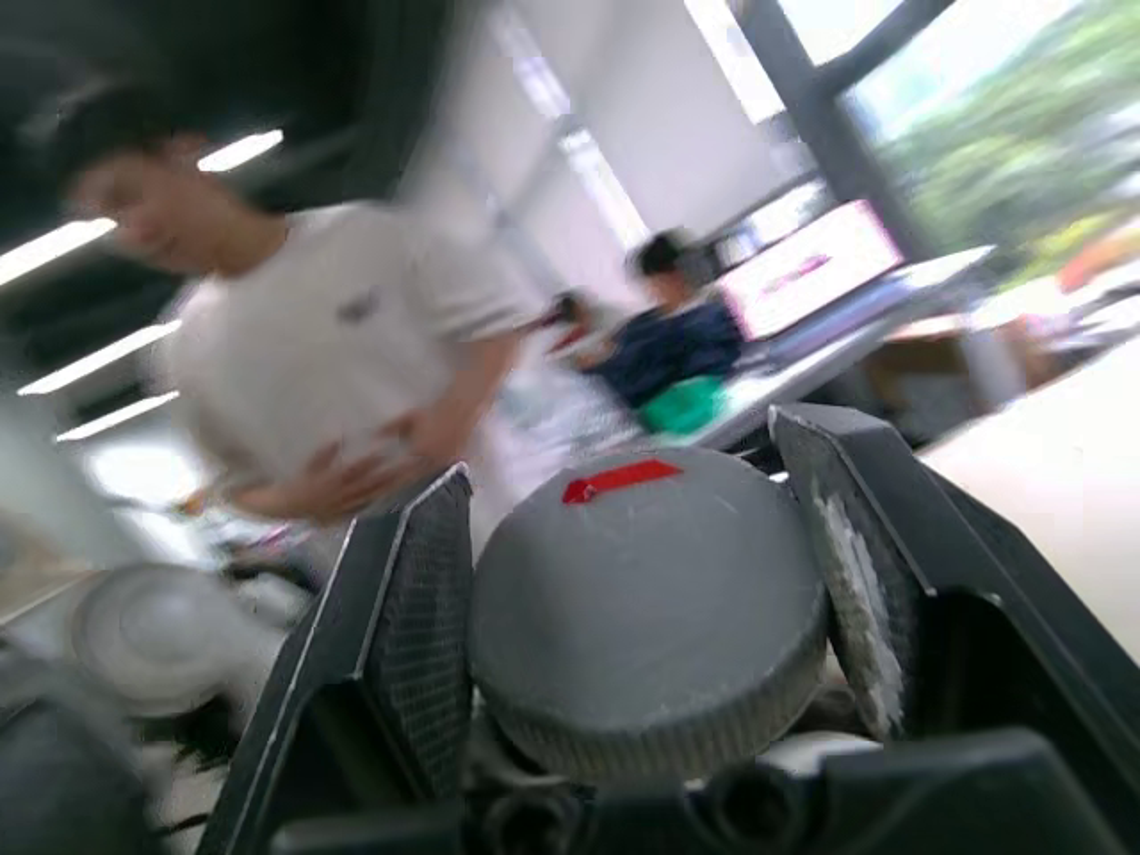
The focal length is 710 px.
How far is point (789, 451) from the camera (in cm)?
9.8
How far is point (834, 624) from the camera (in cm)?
8.2
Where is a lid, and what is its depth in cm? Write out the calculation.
Position in the image: (645, 608)
Opposite edges: (470, 641), (825, 591)
Span in pixels = √((825 - 470)² + (641 - 591)²) = 359 px
Actual span ≈ 4.3 cm
Depth = focal length · actual span / span in pixels = 710 · 4.3 / 359 = 8.5 cm
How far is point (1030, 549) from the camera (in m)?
0.066
